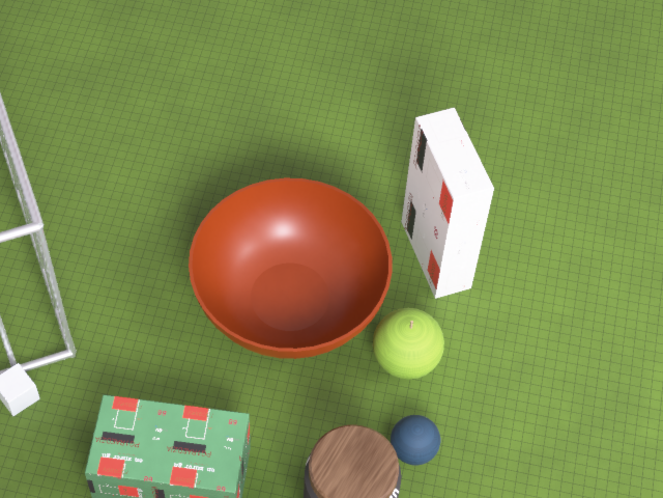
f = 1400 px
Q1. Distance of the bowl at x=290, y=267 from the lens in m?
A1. 1.31 metres.

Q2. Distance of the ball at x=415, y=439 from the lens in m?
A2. 1.18 metres.

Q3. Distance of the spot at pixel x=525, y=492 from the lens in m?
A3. 1.20 metres.

